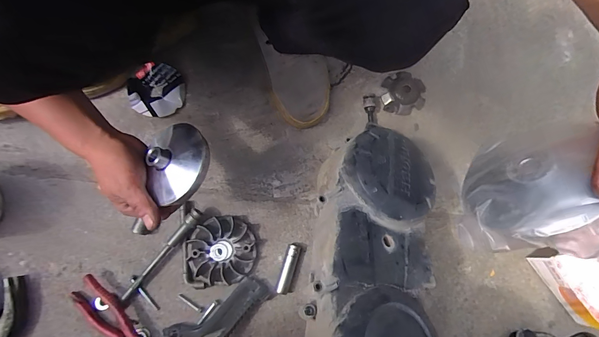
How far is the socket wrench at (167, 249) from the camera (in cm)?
56.9
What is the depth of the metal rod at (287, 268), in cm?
57.5
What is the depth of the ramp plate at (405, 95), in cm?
64.1
